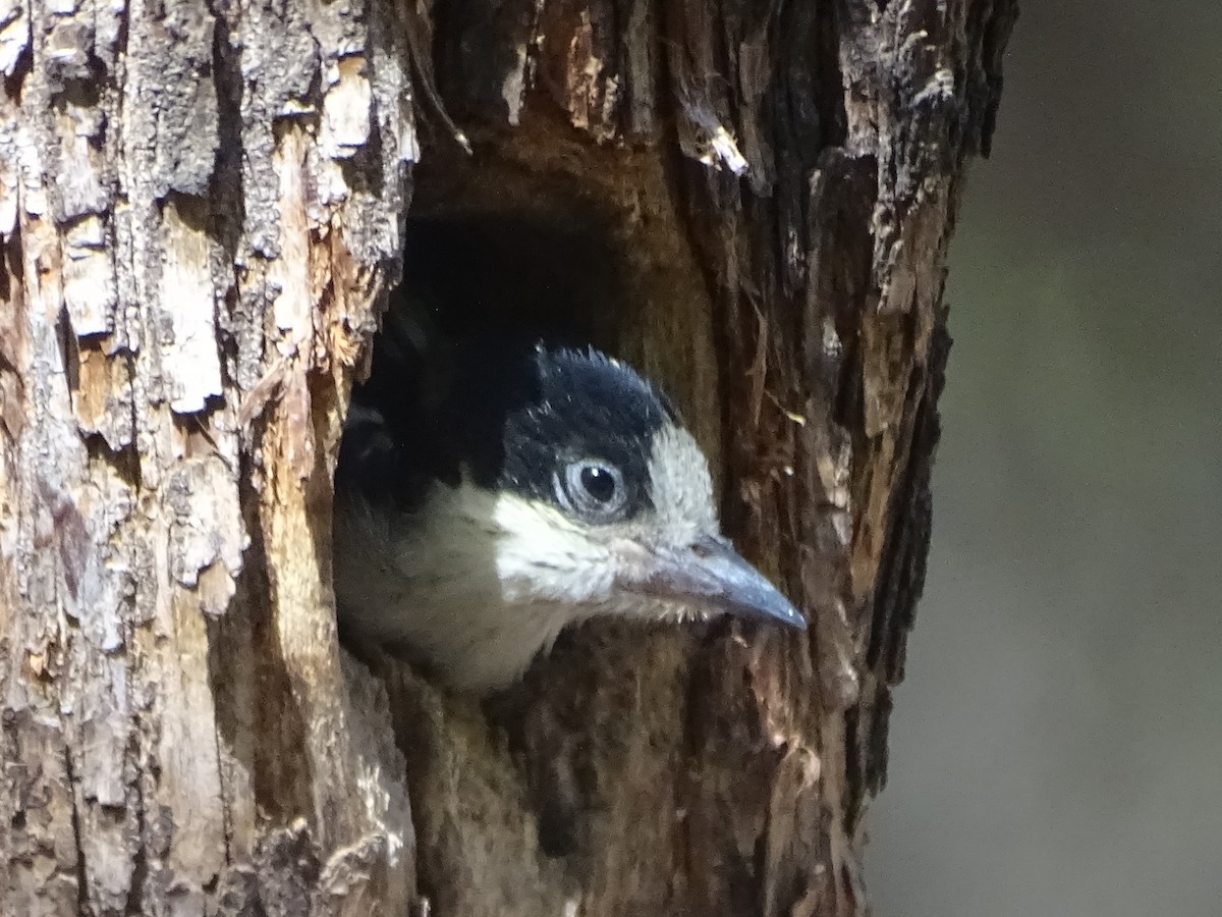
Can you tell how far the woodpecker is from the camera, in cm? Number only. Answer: 25.4
